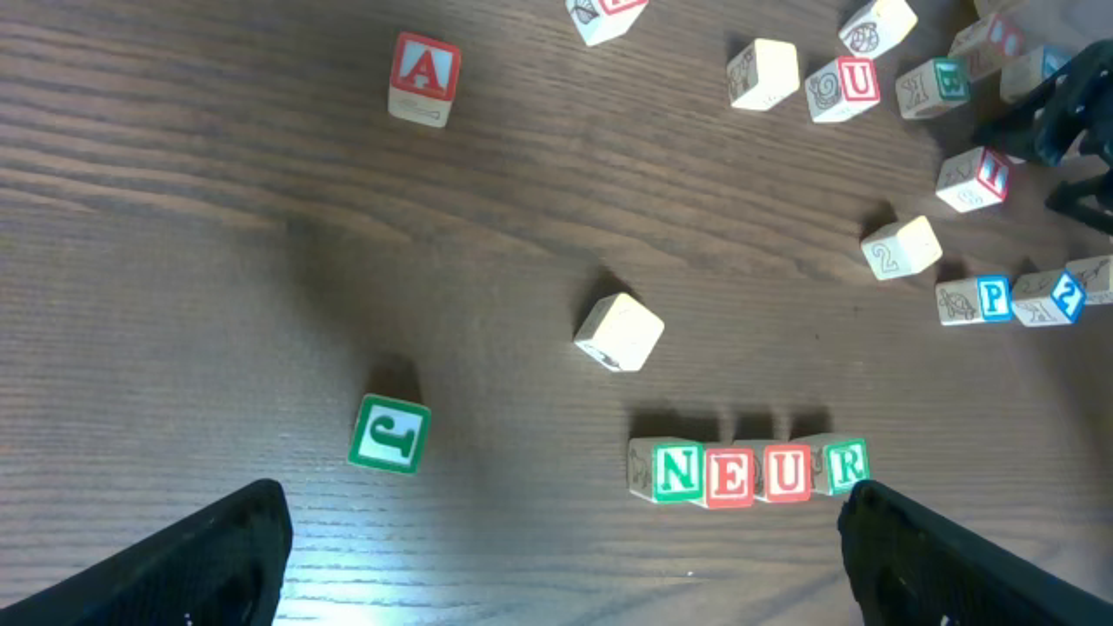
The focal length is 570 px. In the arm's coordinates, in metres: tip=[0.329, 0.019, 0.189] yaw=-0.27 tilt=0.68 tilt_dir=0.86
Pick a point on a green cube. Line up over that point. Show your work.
Green cube: at (392, 425)
Spot straight below the gripper: (428, 435)
Offset right in the picture ≈ -0.020 m
Offset up in the picture ≈ 0.007 m
Picture right, in the arm's axes = (cos(yaw), sin(yaw)) = (cos(-0.27), sin(-0.27)) = (0.964, -0.267)
Picture up, in the arm's axes = (-sin(yaw), cos(yaw)) = (0.267, 0.964)
Move = offset right · picture right + offset up · picture up = -0.020 · (0.964, -0.267) + 0.007 · (0.267, 0.964) = (-0.017, 0.012) m
Target = tip + move = (0.329, 0.019) + (-0.017, 0.012) = (0.312, 0.031) m
Distance to move = √((-0.017)² + 0.012²) = 0.021 m
Lined up already (within 0.02 m)? 0.021 ≥ 0.02, so no
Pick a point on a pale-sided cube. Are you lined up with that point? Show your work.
Pale-sided cube: at (762, 70)
Spot straight below the gripper: (428, 435)
Offset right in the picture ≈ 0.180 m
Offset up in the picture ≈ 0.214 m
Picture right, in the arm's axes = (cos(yaw), sin(yaw)) = (cos(-0.27), sin(-0.27)) = (0.964, -0.267)
Picture up, in the arm's axes = (-sin(yaw), cos(yaw)) = (0.267, 0.964)
Move = offset right · picture right + offset up · picture up = 0.180 · (0.964, -0.267) + 0.214 · (0.267, 0.964) = (0.231, 0.158) m
Target = tip + move = (0.329, 0.019) + (0.231, 0.158) = (0.560, 0.177) m
Distance to move = √(0.231² + 0.158²) = 0.280 m
Lined up (within 0.02 m)? 0.280 ≥ 0.02, so no
